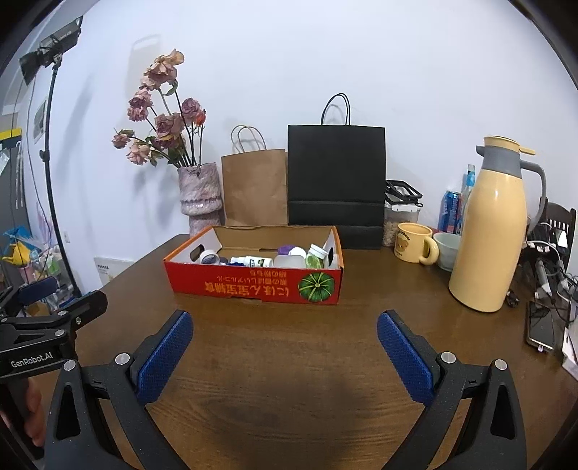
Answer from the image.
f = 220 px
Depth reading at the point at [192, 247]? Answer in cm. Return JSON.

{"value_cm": 46.9}

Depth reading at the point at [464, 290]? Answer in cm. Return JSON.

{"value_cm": 30.3}

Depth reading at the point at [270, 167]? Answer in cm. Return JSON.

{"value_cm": 58.5}

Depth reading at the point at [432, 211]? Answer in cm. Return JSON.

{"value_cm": 60.8}

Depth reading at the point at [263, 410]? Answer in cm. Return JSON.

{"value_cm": 18.4}

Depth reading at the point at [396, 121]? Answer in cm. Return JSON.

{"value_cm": 52.6}

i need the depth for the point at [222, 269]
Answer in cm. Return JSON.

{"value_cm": 35.4}

